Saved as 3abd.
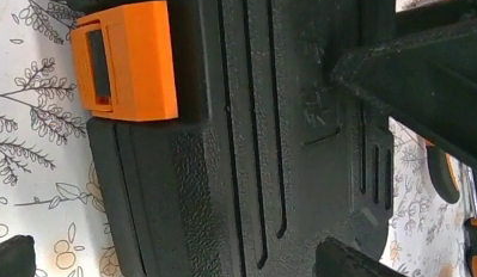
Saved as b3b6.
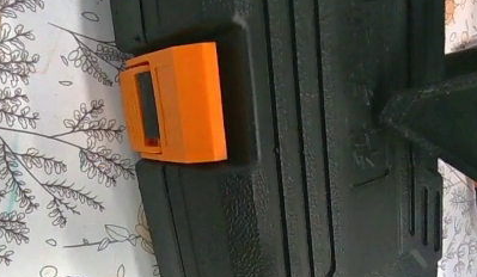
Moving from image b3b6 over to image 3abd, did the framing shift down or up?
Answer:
down
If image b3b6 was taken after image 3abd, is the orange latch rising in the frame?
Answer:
no
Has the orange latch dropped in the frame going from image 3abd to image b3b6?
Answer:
yes
